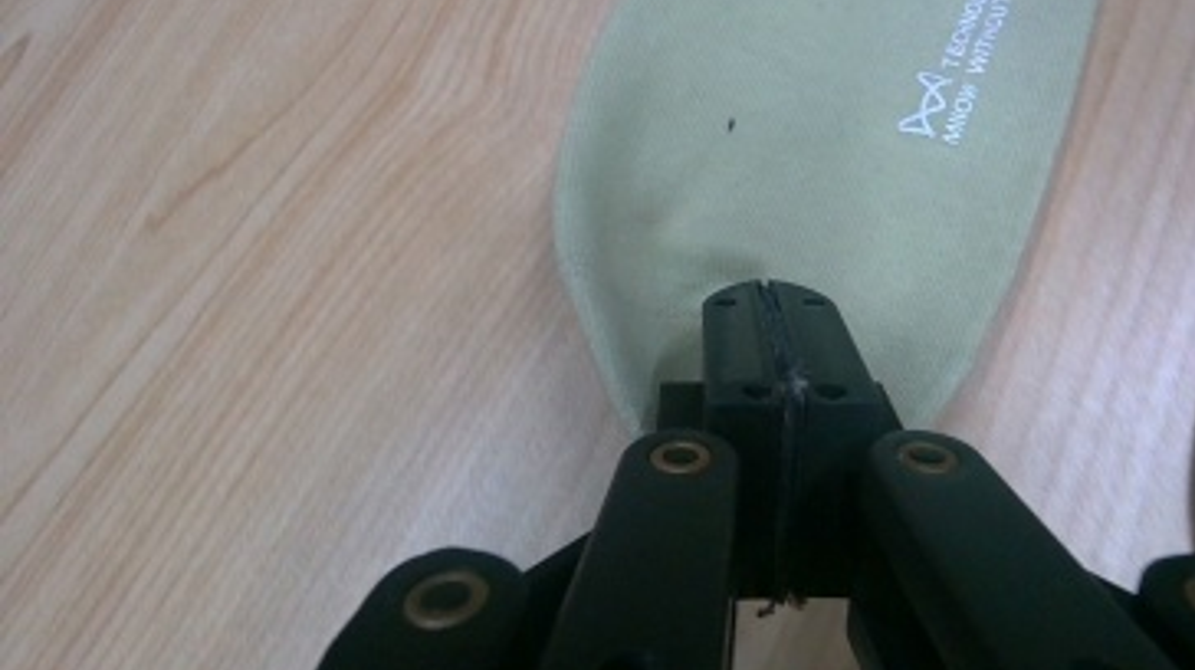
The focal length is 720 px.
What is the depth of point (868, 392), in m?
0.076
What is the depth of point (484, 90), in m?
0.136
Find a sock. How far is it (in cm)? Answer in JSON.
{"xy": [825, 100], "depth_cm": 10.9}
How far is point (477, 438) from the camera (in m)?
0.116
